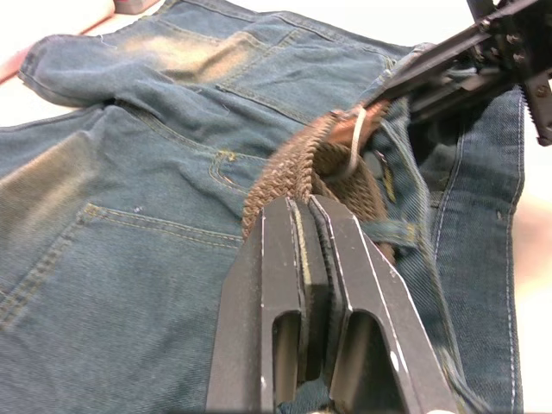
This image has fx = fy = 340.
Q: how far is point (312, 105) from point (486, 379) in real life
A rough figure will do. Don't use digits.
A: twenty-six centimetres
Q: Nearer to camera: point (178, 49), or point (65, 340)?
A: point (65, 340)
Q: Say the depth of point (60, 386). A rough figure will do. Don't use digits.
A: nineteen centimetres
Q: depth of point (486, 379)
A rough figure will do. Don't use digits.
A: seventeen centimetres
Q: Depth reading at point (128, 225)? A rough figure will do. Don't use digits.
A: twenty-five centimetres
